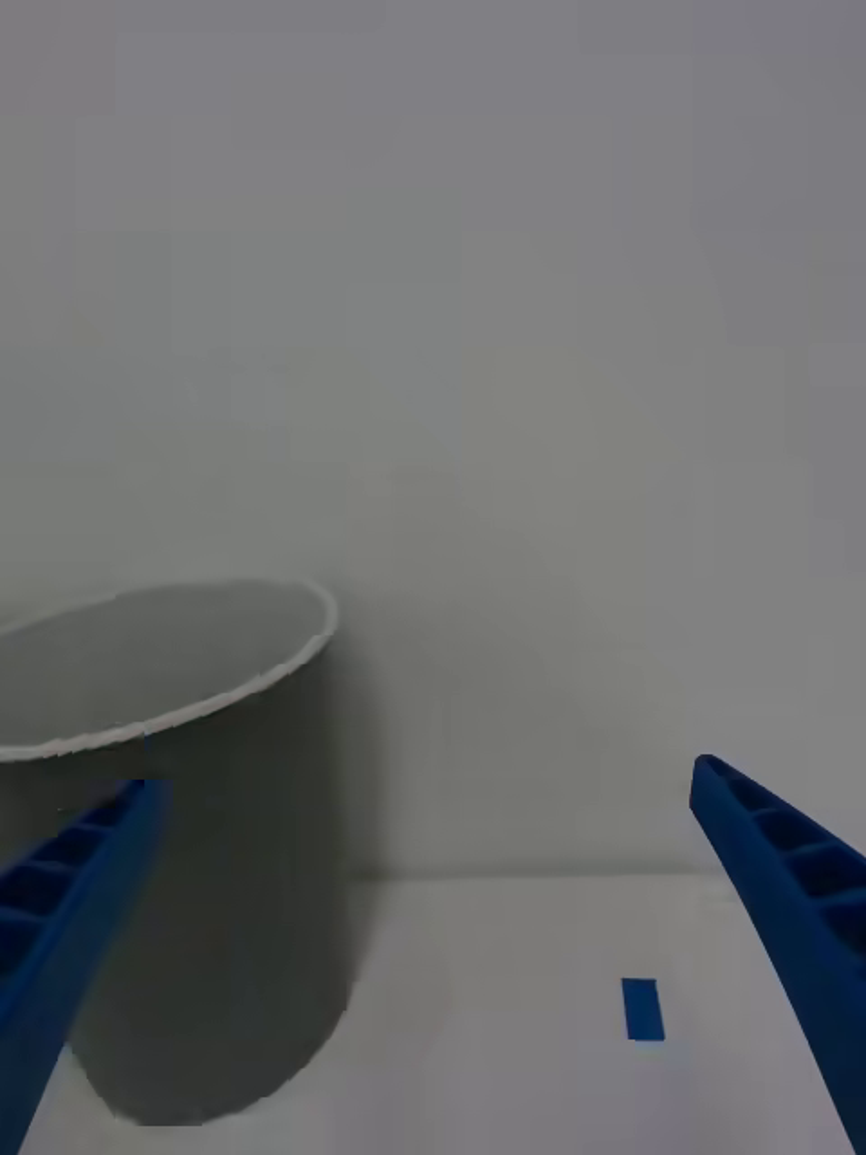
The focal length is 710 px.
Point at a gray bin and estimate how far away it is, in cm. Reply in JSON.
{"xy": [235, 951], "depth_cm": 32.1}
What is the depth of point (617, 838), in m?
0.475
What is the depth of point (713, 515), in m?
0.395
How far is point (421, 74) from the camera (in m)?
0.350
